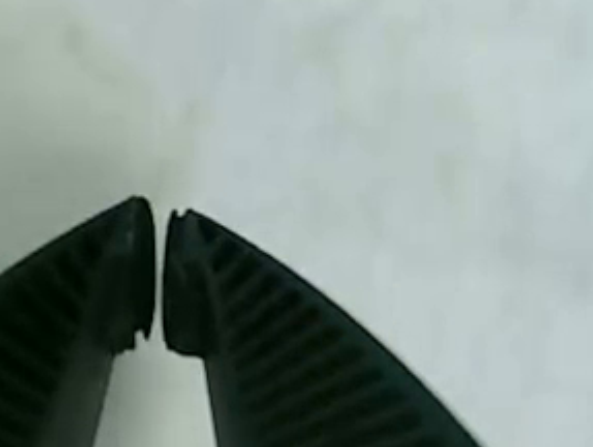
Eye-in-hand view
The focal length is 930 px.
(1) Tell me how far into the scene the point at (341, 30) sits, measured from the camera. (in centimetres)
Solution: 17.9 centimetres.
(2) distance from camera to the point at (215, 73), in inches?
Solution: 6.7 inches.
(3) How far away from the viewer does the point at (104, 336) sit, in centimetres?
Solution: 11.9 centimetres.
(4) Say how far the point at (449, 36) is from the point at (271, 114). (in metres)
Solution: 0.040 metres.
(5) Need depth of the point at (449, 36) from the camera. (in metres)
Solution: 0.184 metres.
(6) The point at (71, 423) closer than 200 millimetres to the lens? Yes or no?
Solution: Yes.
